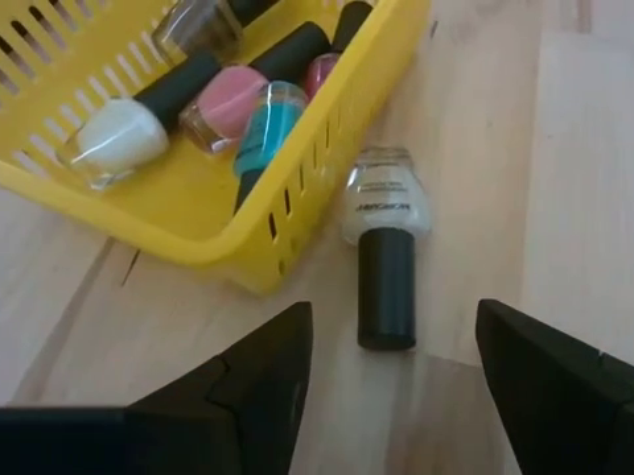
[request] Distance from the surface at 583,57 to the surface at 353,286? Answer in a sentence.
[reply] My estimate is 5.4 in.
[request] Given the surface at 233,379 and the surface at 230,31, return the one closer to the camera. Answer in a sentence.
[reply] I'd say the surface at 233,379.
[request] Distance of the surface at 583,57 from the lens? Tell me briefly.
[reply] Close to 6.5 in.
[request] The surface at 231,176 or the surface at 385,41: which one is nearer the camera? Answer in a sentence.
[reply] The closer one is the surface at 385,41.
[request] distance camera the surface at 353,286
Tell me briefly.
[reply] Somewhere near 5.1 in.
